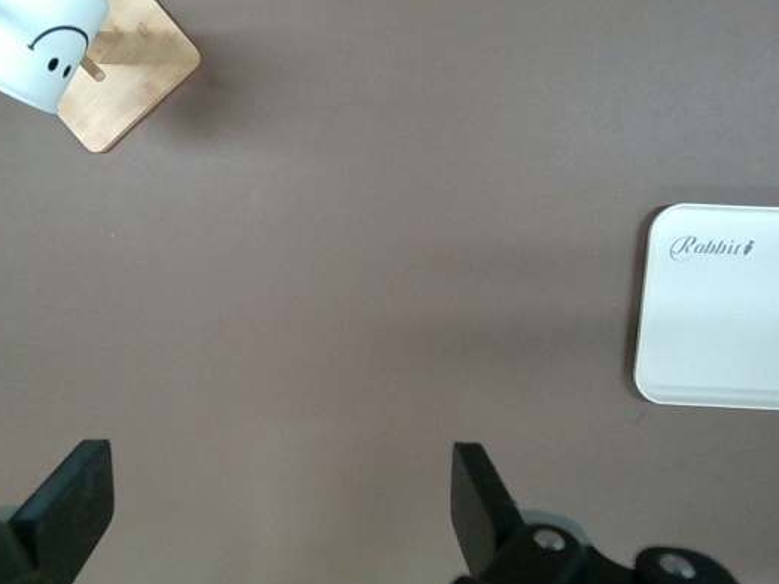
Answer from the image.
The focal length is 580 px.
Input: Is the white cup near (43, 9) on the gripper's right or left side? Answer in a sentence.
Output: To center on the white cup near (43, 9), the arm must translate left.
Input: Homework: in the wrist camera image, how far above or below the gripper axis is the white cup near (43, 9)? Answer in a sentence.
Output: Looking through the wrist camera, the vertical separation between the gripper's forward line and the white cup near (43, 9) is 19.2 cm up.
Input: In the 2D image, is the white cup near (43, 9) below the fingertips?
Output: No.
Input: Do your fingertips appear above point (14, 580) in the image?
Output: Yes.
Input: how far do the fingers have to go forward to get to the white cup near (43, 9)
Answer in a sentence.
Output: The gripper's remaining advance to be level with the white cup near (43, 9) is 19.4 cm.
